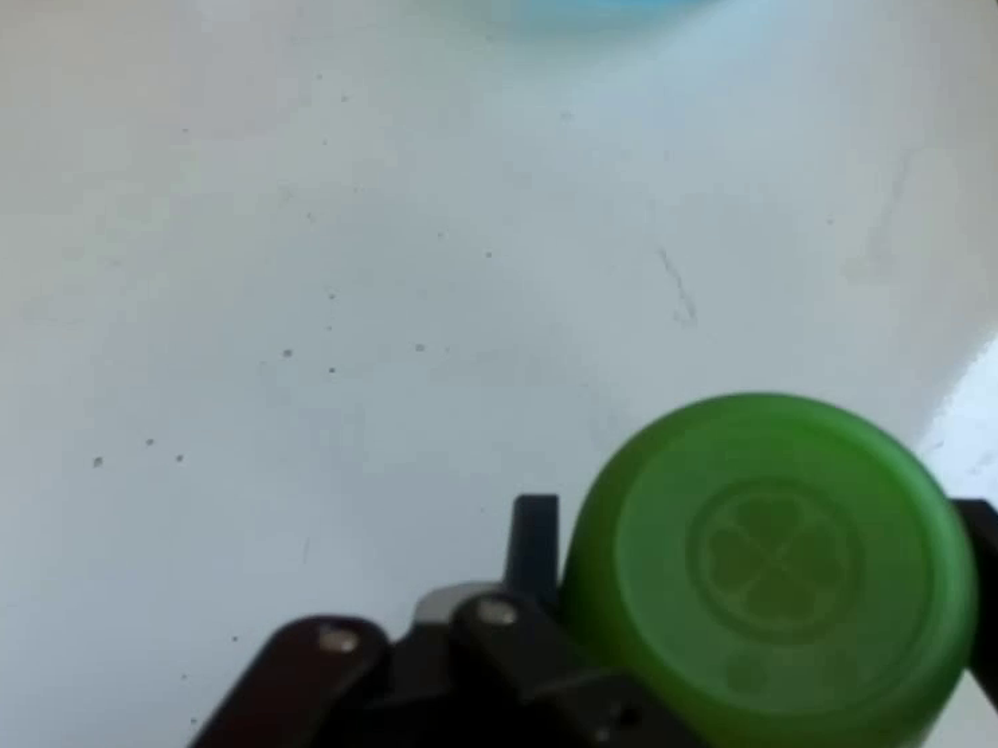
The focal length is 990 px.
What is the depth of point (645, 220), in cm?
29.5
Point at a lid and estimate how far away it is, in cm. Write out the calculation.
Pixel: (767, 583)
Edges: (618, 451), (945, 700)
Apparent size = √((945 - 618)² + (700 - 451)²) = 411 px
Physical size ≈ 5.5 cm
Distance = focal length · physical size / apparent size = 990 · 5.5 / 411 = 13.2 cm
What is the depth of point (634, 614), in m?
0.13
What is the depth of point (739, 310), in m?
0.28
